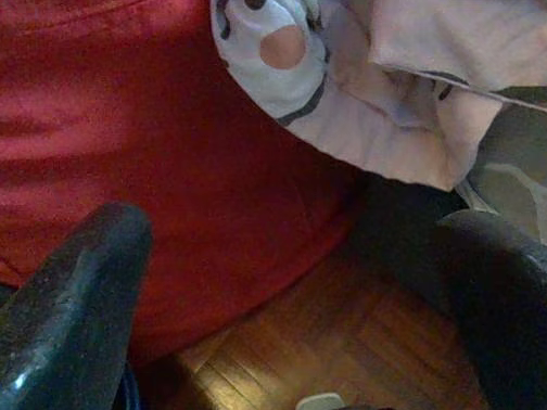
spatial distance the red mattress at column 77, row 106 to the wooden floor at column 347, row 356 = 0.453 m
distance camera to the spot at pixel column 161, row 200 = 0.320 m
farther item, the wooden floor at column 347, row 356 vs the red mattress at column 77, row 106 = the wooden floor
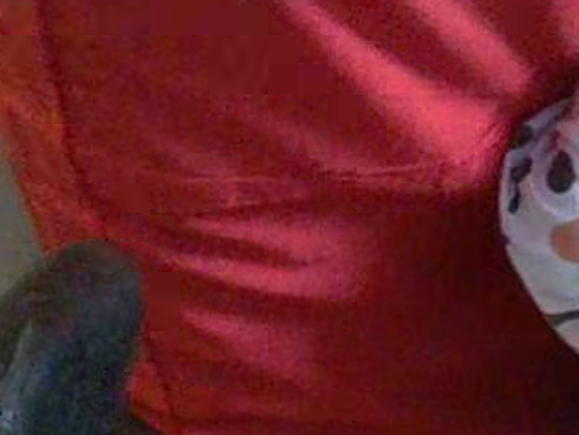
spatial distance the red pillow at column 289, row 76 to the spot at pixel column 335, row 43 = 0.019 m
distance camera to the red pillow at column 289, row 76 = 0.252 m
farther item, the spot at pixel column 193, row 89 vs the spot at pixel column 337, row 424 = the spot at pixel column 337, row 424
